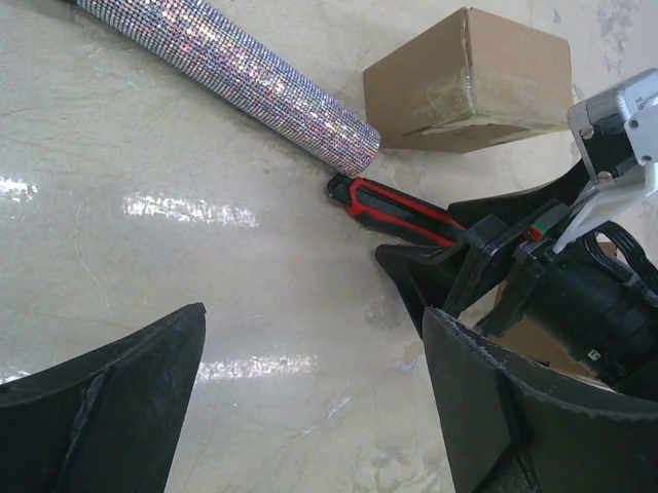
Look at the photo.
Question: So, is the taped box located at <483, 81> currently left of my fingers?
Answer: No.

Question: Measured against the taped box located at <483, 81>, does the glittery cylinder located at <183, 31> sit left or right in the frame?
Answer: Left.

